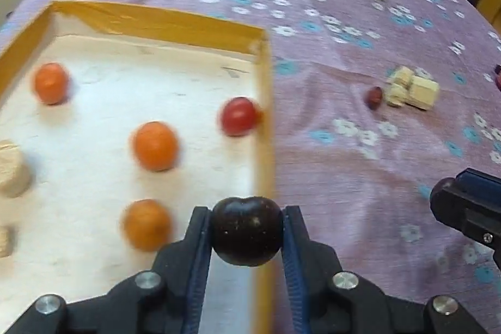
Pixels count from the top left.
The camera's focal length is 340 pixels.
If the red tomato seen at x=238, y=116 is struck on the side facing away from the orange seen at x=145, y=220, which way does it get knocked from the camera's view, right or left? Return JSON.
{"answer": "left"}
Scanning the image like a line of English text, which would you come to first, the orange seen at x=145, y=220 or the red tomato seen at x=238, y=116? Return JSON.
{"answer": "the orange"}
